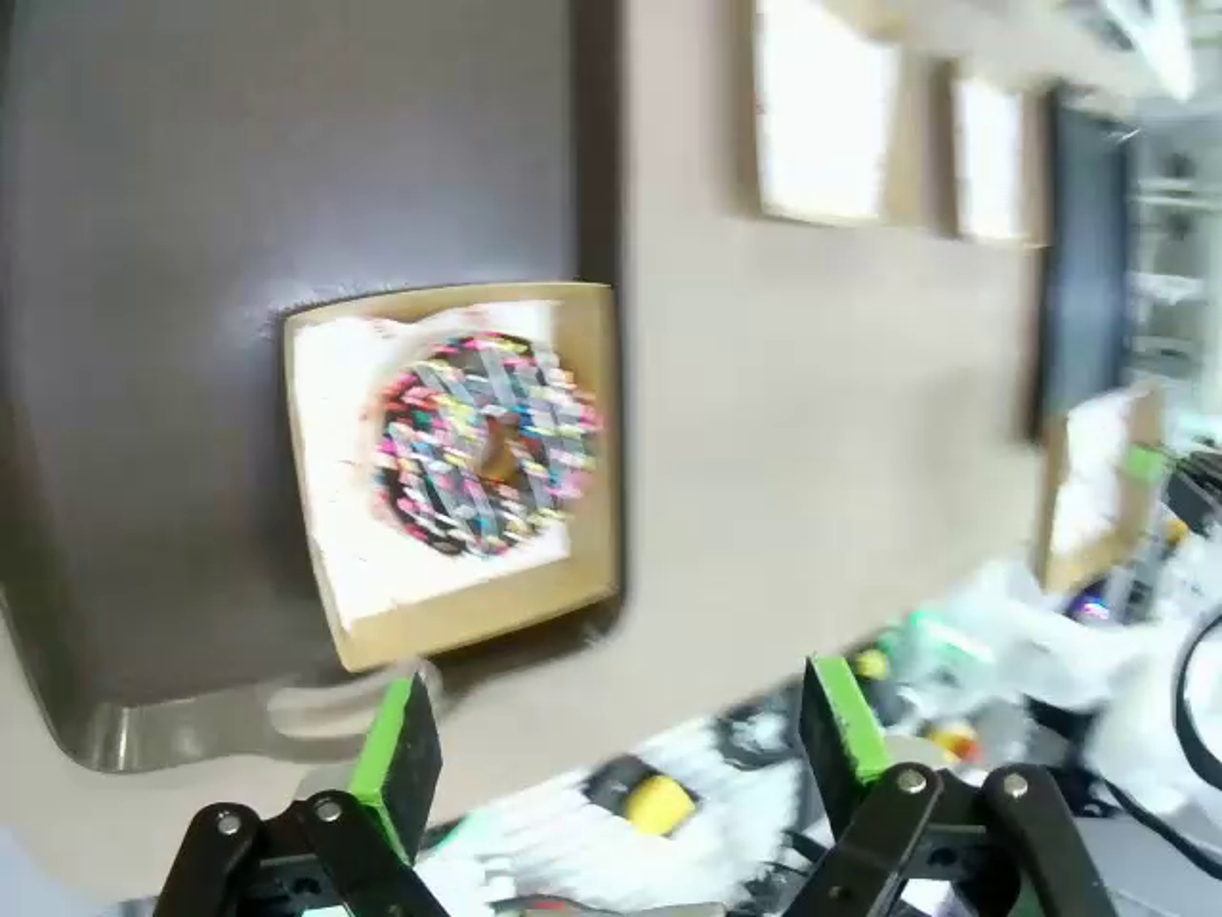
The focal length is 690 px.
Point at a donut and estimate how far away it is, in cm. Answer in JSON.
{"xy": [485, 430], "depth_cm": 27.2}
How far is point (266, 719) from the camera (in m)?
0.273
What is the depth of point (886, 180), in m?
0.413
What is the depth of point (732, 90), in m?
0.337
